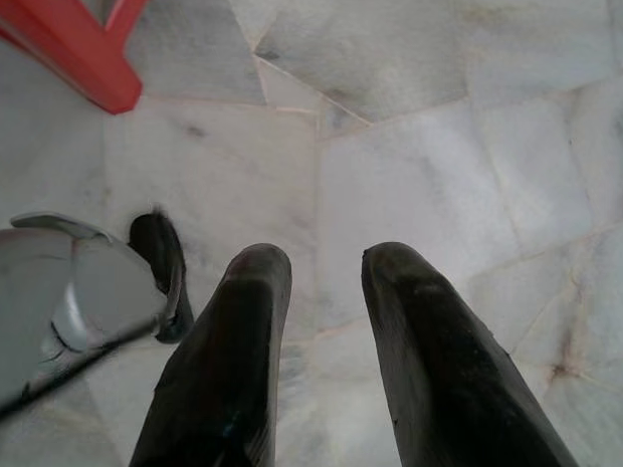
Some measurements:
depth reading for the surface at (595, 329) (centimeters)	74.9
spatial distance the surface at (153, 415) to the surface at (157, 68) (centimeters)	63.6
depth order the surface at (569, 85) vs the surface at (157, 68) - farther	surface at (569, 85)
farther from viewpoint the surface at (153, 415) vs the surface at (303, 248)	surface at (303, 248)
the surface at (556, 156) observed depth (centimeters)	70.4
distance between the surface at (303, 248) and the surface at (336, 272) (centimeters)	6.7
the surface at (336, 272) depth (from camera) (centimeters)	66.9
